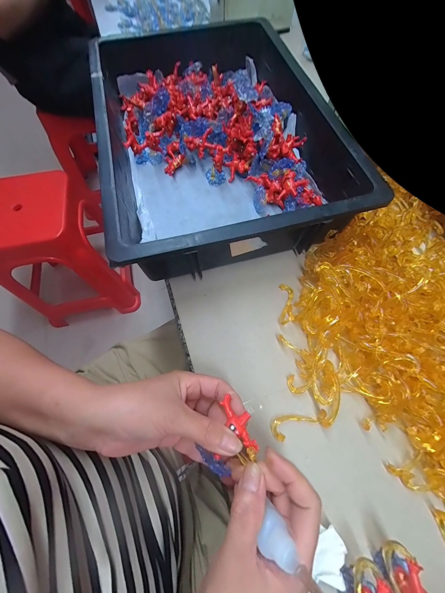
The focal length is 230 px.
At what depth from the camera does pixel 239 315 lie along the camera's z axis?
1.003 ft

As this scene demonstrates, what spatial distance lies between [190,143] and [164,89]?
116mm

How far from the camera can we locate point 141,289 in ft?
3.532

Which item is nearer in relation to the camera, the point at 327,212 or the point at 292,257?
the point at 327,212

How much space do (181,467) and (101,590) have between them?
0.469 feet

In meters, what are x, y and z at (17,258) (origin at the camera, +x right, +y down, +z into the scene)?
(-0.616, -0.114, 0.705)

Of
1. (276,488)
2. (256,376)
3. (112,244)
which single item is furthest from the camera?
(256,376)

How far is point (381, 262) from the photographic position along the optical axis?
278mm

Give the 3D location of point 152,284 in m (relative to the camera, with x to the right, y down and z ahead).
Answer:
(-0.315, -0.055, 1.055)

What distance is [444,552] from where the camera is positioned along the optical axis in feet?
0.707

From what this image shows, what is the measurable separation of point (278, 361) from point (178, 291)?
155 millimetres

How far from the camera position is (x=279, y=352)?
0.284 meters

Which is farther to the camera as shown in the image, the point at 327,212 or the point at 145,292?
the point at 145,292

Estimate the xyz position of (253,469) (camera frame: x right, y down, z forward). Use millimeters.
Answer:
(23, 128, 173)

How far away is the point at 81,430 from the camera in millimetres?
185

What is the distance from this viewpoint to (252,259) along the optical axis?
0.331 meters

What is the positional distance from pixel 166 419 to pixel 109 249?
0.162 meters

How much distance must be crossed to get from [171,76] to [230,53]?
0.127 meters

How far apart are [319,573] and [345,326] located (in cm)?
21.7

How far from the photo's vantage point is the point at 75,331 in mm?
1098

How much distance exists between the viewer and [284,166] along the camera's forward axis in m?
0.332

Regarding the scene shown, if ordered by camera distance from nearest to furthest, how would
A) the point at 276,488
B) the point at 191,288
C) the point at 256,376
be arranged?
the point at 276,488 → the point at 256,376 → the point at 191,288

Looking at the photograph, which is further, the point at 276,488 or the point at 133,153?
the point at 133,153
